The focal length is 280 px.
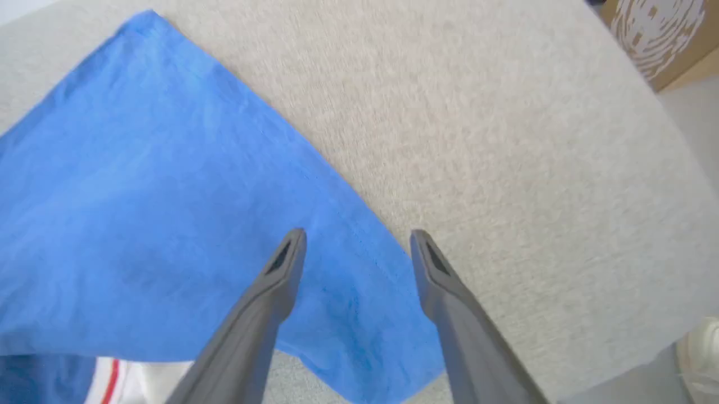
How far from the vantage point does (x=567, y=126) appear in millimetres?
183

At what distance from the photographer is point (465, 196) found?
6.85 inches

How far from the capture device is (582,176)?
17.5 centimetres

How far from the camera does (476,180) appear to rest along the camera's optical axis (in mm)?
176

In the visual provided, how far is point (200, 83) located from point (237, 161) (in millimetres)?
77

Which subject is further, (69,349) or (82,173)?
(82,173)

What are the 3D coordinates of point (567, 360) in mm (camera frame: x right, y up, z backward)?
(123, -94, -156)

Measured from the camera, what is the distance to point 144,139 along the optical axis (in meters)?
0.196

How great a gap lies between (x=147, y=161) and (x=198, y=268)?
3.50 inches

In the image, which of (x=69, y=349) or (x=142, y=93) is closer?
(x=69, y=349)

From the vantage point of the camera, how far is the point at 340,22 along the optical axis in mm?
222

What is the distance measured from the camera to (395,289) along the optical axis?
16.3cm

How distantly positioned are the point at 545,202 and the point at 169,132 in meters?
0.262

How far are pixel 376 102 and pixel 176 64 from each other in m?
0.165

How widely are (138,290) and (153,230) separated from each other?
0.123 ft

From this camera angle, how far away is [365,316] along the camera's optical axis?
16.2 centimetres

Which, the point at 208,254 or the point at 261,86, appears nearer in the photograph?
the point at 208,254

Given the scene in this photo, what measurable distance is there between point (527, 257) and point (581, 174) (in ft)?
0.219

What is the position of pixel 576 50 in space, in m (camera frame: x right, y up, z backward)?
(0.164, 0.112, -0.200)

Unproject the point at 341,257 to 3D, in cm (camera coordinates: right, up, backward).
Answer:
(-1.0, -3.5, -16.7)

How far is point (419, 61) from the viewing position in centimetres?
20.3
